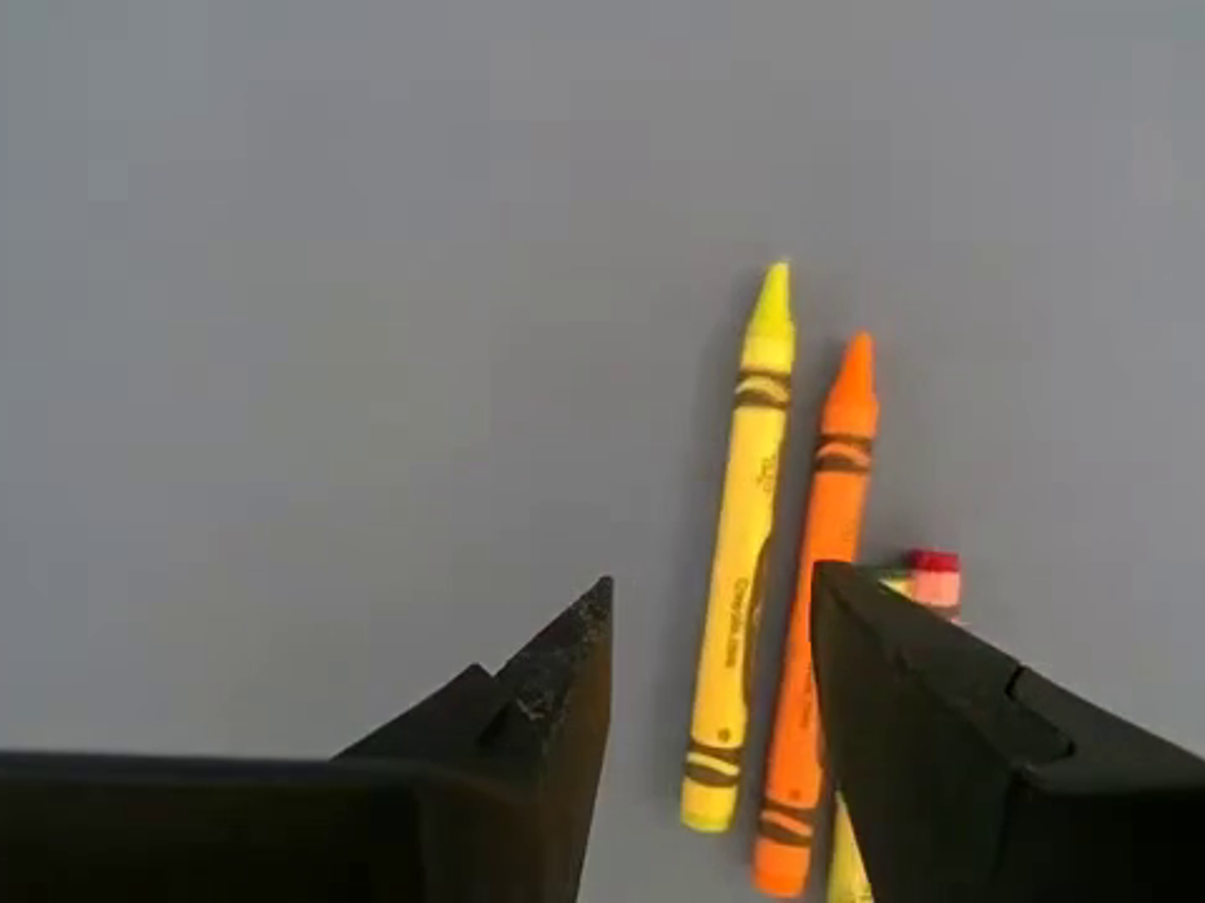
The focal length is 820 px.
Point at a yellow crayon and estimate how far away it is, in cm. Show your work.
Pixel: (714, 768)
Edge pixels: (704, 831), (778, 262)
Size in pixels = sqrt((778 - 704)^2 + (831 - 262)^2) = 574 px
Real size ≈ 9.6 cm
Distance = focal length * real size / size in pixels = 820 * 9.6 / 574 = 13.7 cm
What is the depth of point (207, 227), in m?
0.131
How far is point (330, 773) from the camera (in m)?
0.036
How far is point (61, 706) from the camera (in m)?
0.128
